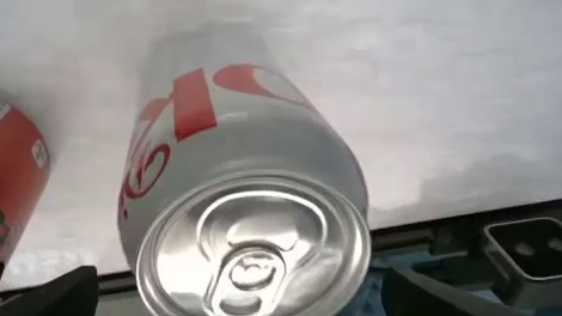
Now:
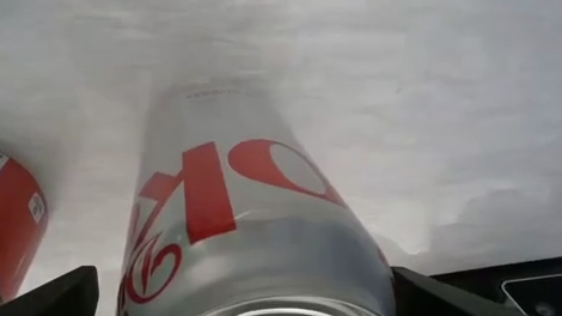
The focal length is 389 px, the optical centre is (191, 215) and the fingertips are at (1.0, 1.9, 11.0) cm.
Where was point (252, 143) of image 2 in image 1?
[236, 66]
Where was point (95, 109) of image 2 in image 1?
[92, 60]
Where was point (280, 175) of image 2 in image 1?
[261, 88]
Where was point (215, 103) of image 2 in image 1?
[205, 41]
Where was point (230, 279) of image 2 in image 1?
[213, 164]
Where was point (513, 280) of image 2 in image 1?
[497, 224]
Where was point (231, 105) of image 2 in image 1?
[219, 41]
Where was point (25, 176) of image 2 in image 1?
[27, 124]
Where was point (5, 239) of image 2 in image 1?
[10, 178]
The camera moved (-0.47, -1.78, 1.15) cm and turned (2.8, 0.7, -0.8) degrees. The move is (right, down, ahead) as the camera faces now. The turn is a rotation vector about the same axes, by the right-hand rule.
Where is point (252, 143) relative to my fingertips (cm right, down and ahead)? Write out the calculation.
In image 1: (236, 66)
Lens distortion: small
With the camera's turn undone = (236, 66) rotated by (-2.8, -0.7, 0.8) degrees = (232, 88)
Parallax in y = 88 - 143 = -55 px
Pixels from centre = 88 - 215 = -127 px
Depth = (focal length · move down - pixels from centre · move ahead) / parallax = (389 · (-1.78) - (-127) · 1.15) / (-55) = (-692.42 - (-146.05)) / (-55) = -546.37 / (-55) = 9.9 cm
Right of the camera = (x - centre x) · depth / focal length = (252 - 191) · 9.9 / 389 = 1.6 cm
Down from the camera = (y - centre y) · depth / focal length = (143 - 215) · 9.9 / 389 = -1.8 cm
From the fingertips = (right, down, depth) - fingertips = (1.6, -1.8, 9.9) - (1.0, 1.9, 11.0) = (0.6, -3.7, -1.1) cm
Between the fingers? no
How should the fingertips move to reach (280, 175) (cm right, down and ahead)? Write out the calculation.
In image 1: (261, 88)
Lens distortion: small
With the camera's turn undone = (261, 88) rotated by (-2.8, -0.7, 0.8) degrees = (257, 110)
Parallax in y = 110 - 175 = -65 px
Pixels from centre = 110 - 215 = -105 px
Depth = (focal length · move down - pixels from centre · move ahead) / parallax = (389 · (-1.78) - (-105) · 1.15) / (-65) = (-692.42 - (-120.75)) / (-65) = -571.67 / (-65) = 8.8 cm
Right of the camera = (x - centre x) · depth / focal length = (280 - 191) · 8.8 / 389 = 2.0 cm
Down from the camera = (y - centre y) · depth / focal length = (175 - 215) · 8.8 / 389 = -0.9 cm
From the fingertips = (right, down, depth) - fingertips = (2.0, -0.9, 8.8) - (1.0, 1.9, 11.0) = (1.0, -2.8, -2.2) cm
Between the fingers? no
